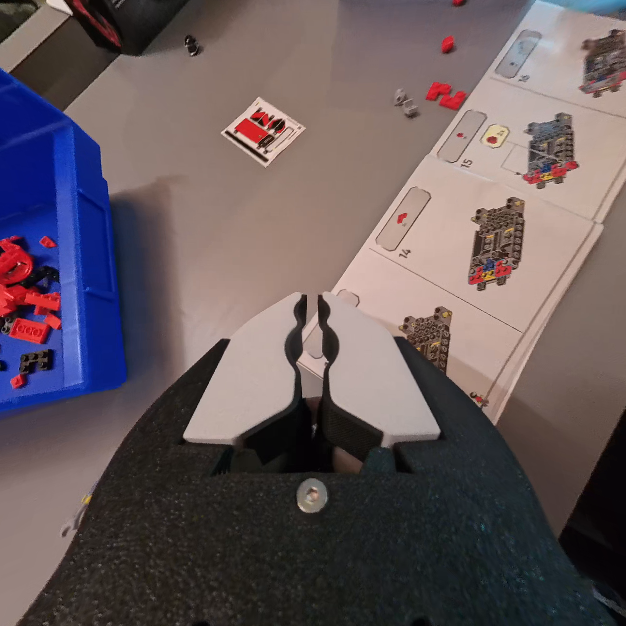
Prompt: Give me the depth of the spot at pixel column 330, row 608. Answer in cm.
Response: About 3.8 centimeters from the camera.

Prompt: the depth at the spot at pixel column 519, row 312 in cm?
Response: I'd estimate 17.3 centimeters.

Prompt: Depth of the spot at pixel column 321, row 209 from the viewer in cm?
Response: 21.6 centimeters or so.

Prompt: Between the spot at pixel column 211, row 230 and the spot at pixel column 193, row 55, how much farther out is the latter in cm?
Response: My estimate is 6.2 centimeters.

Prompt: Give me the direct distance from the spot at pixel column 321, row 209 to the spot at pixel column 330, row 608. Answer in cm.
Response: Approximately 21.9 centimeters.

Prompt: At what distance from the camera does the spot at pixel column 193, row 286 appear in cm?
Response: 21.5 centimeters.

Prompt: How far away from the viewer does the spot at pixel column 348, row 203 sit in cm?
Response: Roughly 21.4 centimeters from the viewpoint.

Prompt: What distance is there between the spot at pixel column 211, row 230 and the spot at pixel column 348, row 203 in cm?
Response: roughly 11.9 centimeters

